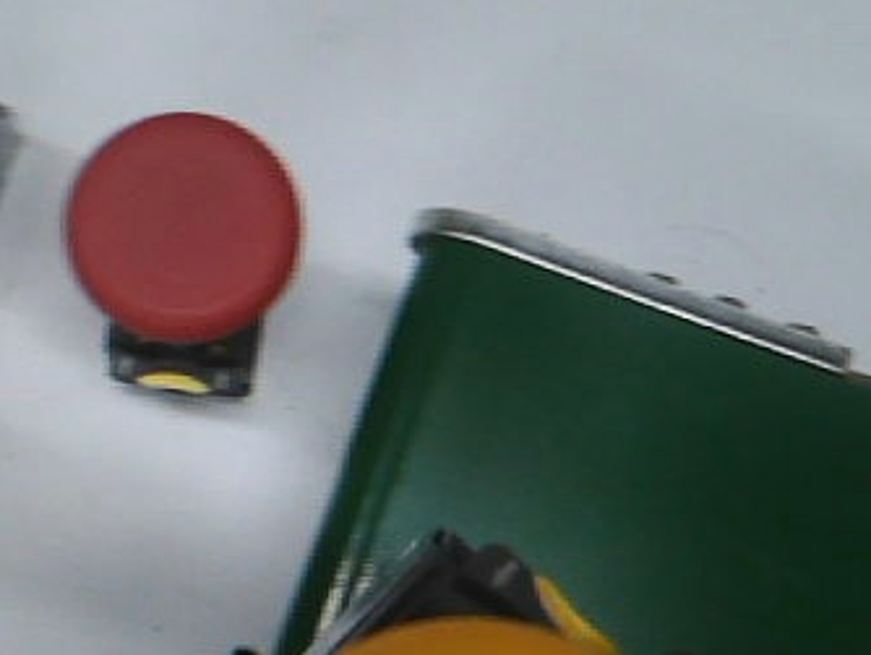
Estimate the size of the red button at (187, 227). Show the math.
Physical size ≈ 3.7 cm
Edges: (66, 227), (298, 227)
Apparent size = 298 - 66 = 232 px
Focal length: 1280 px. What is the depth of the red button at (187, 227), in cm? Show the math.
Depth = focal length × physical size / apparent size = 1280 × 3.7 / 232 = 20.4 cm
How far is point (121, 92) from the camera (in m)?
0.285
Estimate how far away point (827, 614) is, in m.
0.225
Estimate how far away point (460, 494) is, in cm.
21.6
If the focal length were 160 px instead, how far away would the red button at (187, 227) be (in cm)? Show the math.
Depth = focal length × physical size / apparent size = 160 × 3.7 / 232 = 2.6 cm
